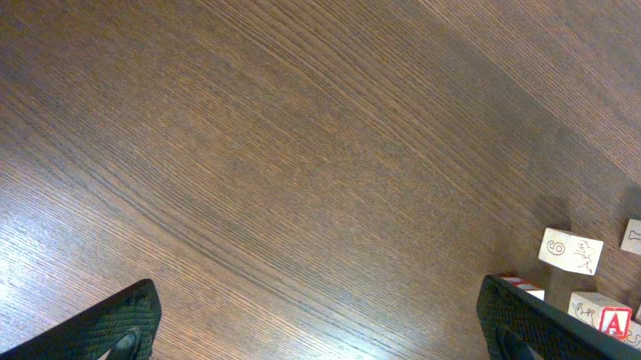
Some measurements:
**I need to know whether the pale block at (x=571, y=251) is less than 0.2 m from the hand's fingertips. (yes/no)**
no

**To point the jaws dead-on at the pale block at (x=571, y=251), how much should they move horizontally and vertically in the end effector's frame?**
right: 0.210 m and down: 0.100 m

